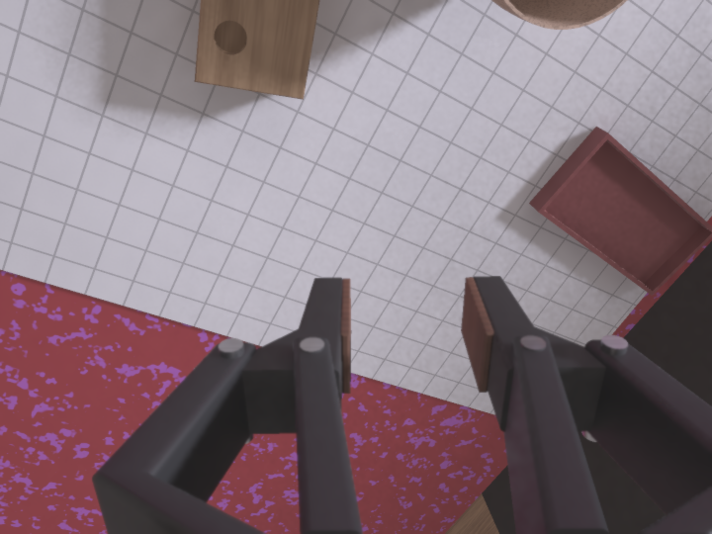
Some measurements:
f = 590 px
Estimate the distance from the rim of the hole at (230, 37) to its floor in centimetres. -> 0.4
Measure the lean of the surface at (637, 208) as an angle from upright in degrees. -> 90
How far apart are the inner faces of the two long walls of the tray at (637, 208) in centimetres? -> 4.2
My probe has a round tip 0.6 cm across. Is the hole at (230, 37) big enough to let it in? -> Yes.
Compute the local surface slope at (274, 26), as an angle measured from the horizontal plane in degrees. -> 0
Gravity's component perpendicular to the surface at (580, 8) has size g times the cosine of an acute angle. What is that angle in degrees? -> 86
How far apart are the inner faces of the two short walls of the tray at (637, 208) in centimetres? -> 9.3
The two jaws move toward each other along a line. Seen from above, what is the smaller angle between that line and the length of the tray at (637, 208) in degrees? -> 37
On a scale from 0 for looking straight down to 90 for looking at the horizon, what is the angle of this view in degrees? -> 33
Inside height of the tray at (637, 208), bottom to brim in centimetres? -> 0.8
